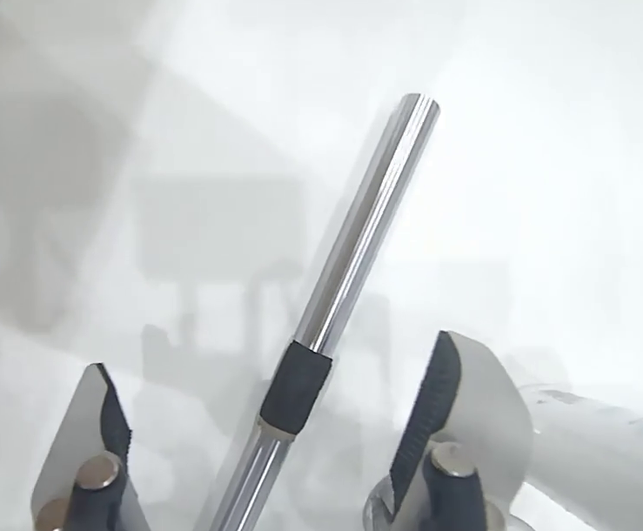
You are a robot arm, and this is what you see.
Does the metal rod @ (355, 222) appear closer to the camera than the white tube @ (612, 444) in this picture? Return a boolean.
false
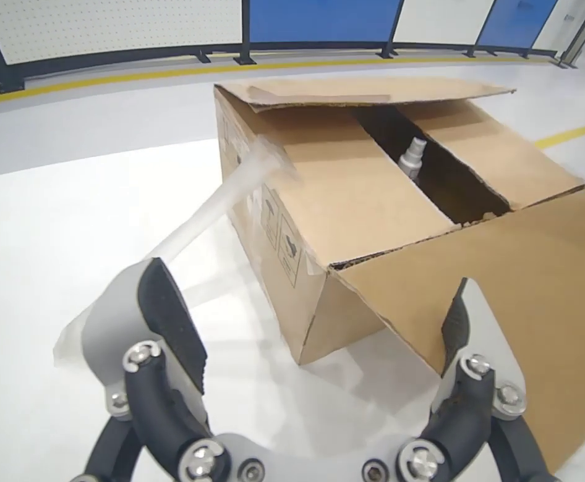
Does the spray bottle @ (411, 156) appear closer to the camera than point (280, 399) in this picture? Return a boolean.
false
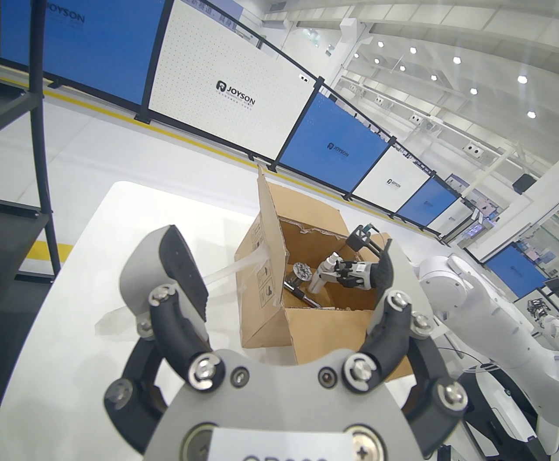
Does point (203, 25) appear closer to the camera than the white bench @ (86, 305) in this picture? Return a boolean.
false
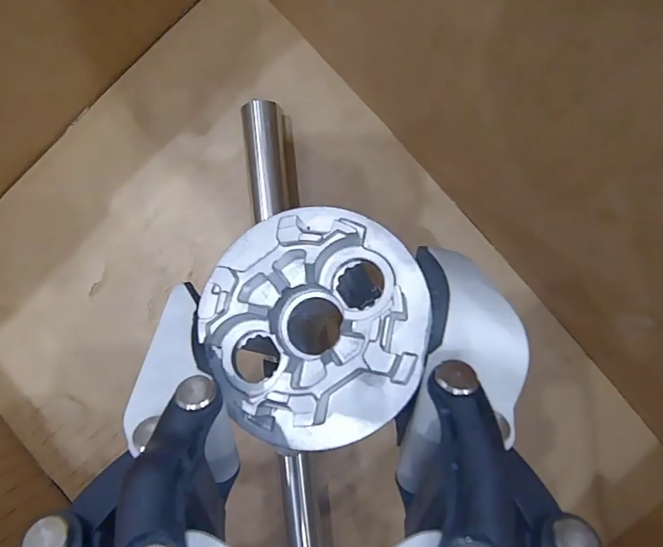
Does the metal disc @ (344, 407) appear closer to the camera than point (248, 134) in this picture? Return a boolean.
true
